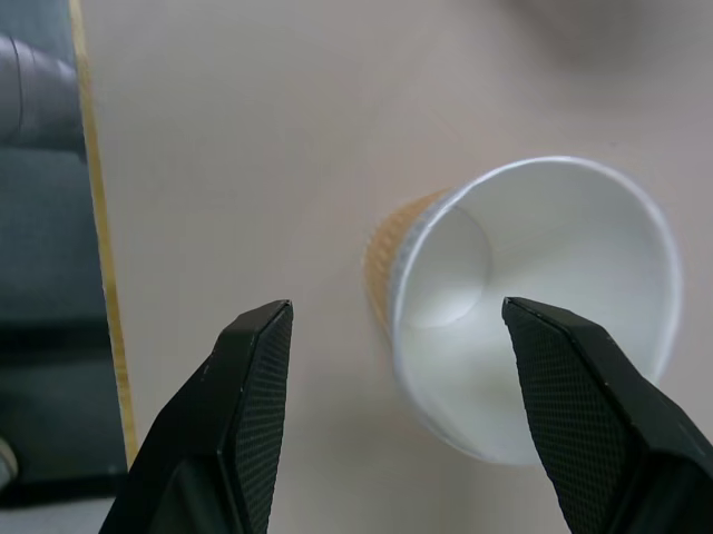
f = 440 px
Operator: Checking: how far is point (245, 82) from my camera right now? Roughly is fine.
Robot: 16 centimetres
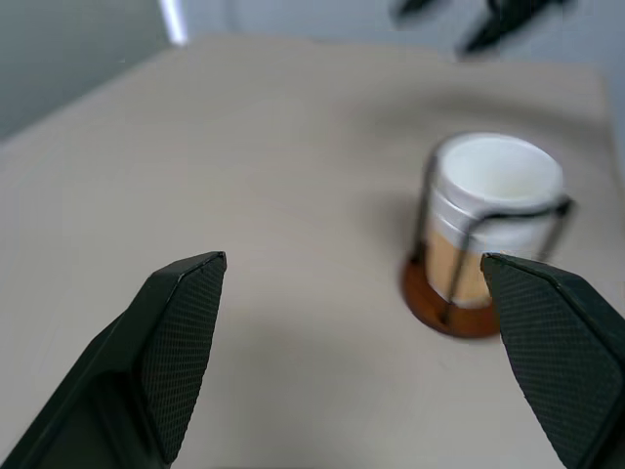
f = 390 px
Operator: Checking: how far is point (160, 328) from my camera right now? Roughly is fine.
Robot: 6 centimetres
